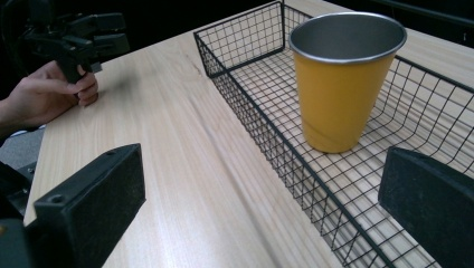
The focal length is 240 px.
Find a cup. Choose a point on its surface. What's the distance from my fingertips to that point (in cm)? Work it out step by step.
Where the fingertips would meet: pixel (255, 148), depth ≈ 11.2 cm
Cup: pixel (342, 84), depth ≈ 17.8 cm
Forward = object depth − fingertip depth = 17.8 − 11.2 = 6.6 cm
Right of the fingertips ≈ 6.9 cm
Down from the fingertips ≈ -4.3 cm
Straight-line distance = √(forward² + right² + down²) = √(6.6² + 6.9² + (-4.3)²) = 10.5 cm
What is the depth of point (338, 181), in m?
0.229
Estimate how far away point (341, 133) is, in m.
0.223
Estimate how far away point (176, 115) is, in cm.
34.7
